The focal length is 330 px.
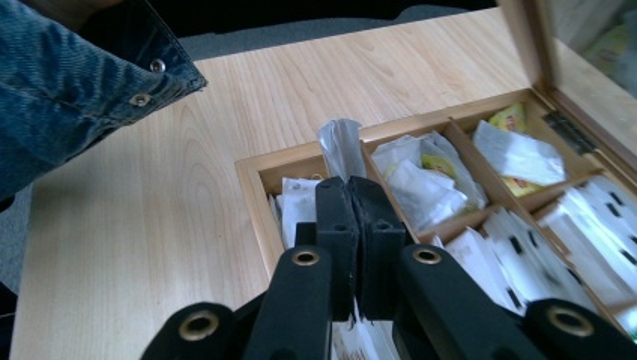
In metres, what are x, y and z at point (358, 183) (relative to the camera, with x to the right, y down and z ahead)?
(0.014, 0.001, 0.111)

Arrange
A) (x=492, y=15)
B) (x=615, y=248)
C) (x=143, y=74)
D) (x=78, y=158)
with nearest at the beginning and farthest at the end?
(x=143, y=74)
(x=615, y=248)
(x=78, y=158)
(x=492, y=15)

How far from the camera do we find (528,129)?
0.242 metres

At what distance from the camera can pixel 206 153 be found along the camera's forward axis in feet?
0.956

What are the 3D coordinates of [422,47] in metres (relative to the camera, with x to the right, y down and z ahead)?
(0.128, -0.162, 0.393)

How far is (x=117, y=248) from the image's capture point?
240 millimetres

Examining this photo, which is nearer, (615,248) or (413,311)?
(413,311)

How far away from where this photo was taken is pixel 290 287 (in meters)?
0.064

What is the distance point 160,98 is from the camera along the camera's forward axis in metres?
0.177

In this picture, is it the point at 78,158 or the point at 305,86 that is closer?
the point at 78,158

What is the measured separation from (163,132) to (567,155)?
325 millimetres

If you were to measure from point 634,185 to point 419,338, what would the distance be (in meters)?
0.215

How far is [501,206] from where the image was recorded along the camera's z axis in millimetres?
187

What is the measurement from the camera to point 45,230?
246mm

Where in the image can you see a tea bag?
(341, 150)

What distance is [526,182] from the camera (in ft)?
0.695

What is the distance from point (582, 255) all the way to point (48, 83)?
280mm
